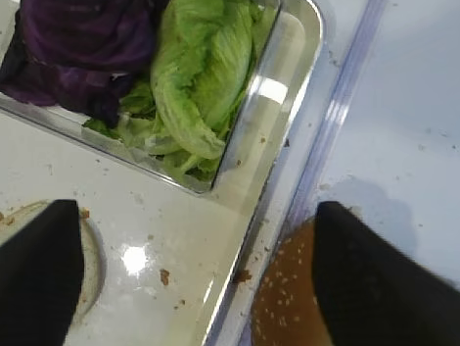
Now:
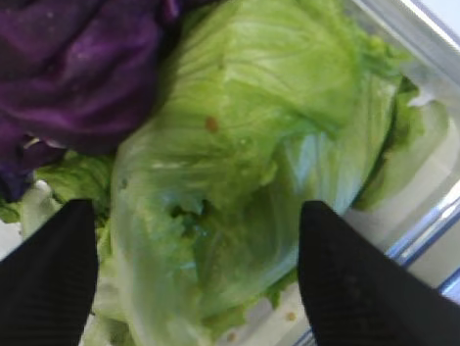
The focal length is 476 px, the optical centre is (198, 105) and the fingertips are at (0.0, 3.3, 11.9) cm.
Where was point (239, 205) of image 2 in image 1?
[203, 69]
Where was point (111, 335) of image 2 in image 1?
[174, 163]
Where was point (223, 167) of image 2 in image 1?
[189, 54]
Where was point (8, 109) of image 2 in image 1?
[101, 62]
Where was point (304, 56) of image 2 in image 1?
[203, 0]
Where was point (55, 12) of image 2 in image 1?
[109, 15]
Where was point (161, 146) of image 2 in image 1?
[164, 59]
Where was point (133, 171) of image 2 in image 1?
[157, 76]
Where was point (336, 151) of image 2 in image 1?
[234, 37]
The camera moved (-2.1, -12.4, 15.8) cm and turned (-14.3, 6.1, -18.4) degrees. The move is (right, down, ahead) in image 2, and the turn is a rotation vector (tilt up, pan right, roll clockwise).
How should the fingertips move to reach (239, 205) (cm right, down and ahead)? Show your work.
In image 1: (203, 69)
Lens distortion: small
With the camera's turn undone = (203, 69) rotated by (14.3, -6.1, 18.4) degrees = (183, -58)
Disparity in y = -58 - 205 = -263 px
Pixels from centre = -58 - 105 = -163 px
Depth = (focal length · move down - pixels from centre · move ahead) / disparity = (476 · (-12.4) - (-163) · 15.8) / (-263) = (-5902.4 - (-2575.4)) / (-263) = -3327 / (-263) = 12.7 cm
Right of the camera = (x - centre x) · depth / focal length = (239 - 198) · 12.7 / 476 = 1.1 cm
Down from the camera = (y - centre y) · depth / focal length = (205 - 105) · 12.7 / 476 = 2.7 cm
From the fingertips = (right, down, depth) - fingertips = (1.1, 2.7, 12.7) - (0.0, 3.3, 11.9) = (1.1, -0.6, 0.8) cm
Between the fingers? maybe
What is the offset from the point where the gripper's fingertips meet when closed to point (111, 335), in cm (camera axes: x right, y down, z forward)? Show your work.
In image 1: (174, 163)
Lens distortion: small
With the camera's turn undone = (174, 163) rotated by (14.3, -6.1, 18.4) degrees = (125, 26)
Disparity in y = 26 - 335 = -309 px
Pixels from centre = 26 - 105 = -79 px
Depth = (focal length · move down - pixels from centre · move ahead) / disparity = (476 · (-12.4) - (-79) · 15.8) / (-309) = (-5902.4 - (-1248.2)) / (-309) = -4654.2 / (-309) = 15.1 cm
Right of the camera = (x - centre x) · depth / focal length = (111 - 198) · 15.1 / 476 = -2.8 cm
Down from the camera = (y - centre y) · depth / focal length = (335 - 105) · 15.1 / 476 = 7.3 cm
From the fingertips = (right, down, depth) - fingertips = (-2.8, 7.3, 15.1) - (0.0, 3.3, 11.9) = (-2.8, 4.0, 3.2) cm
Between the fingers? no
